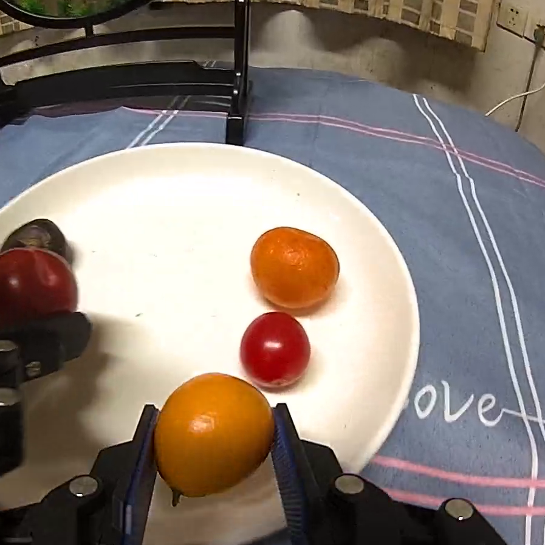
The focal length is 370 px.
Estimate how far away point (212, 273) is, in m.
0.21
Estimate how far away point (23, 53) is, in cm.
32.4
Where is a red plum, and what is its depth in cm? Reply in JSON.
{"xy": [28, 285], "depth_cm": 12.1}
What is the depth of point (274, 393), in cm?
16.4
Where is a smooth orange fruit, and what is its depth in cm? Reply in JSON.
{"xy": [214, 434], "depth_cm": 9.6}
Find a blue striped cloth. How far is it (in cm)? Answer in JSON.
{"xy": [527, 288], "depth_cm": 19.2}
